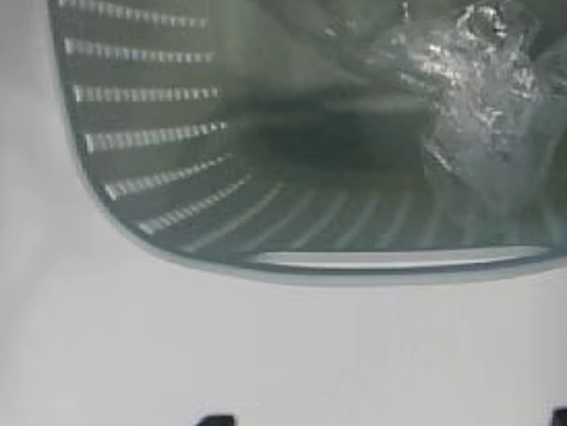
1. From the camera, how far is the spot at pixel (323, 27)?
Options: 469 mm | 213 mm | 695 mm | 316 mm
316 mm
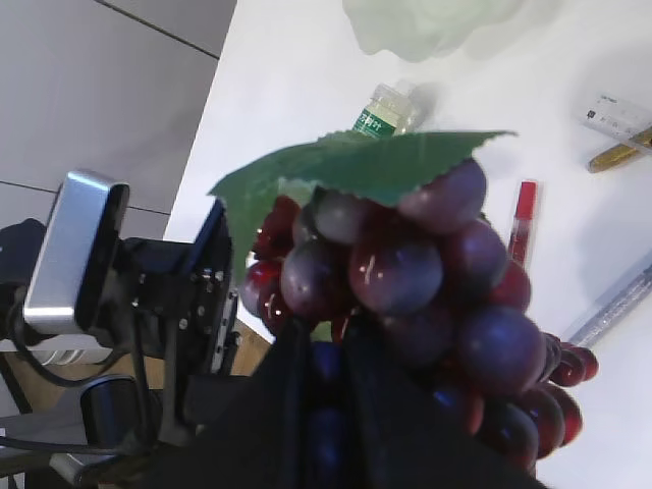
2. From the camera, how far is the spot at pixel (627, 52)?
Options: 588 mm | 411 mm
411 mm
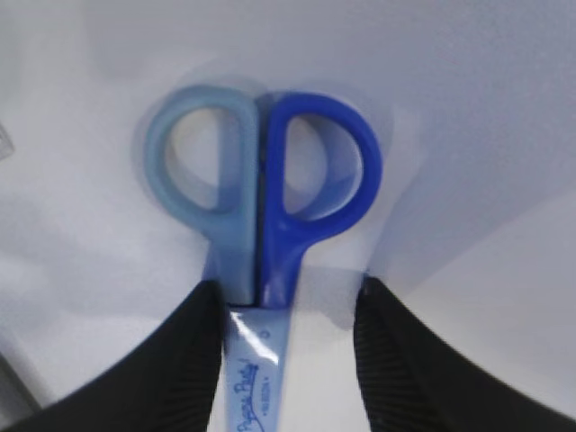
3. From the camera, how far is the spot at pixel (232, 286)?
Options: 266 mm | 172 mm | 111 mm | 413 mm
111 mm
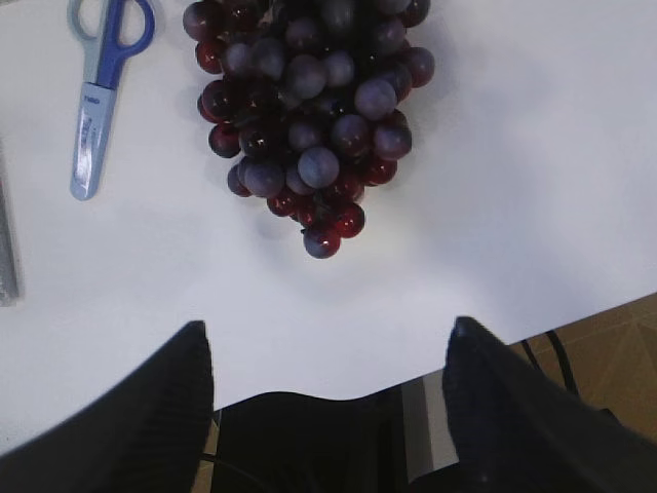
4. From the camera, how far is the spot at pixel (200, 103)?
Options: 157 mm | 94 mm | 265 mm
265 mm
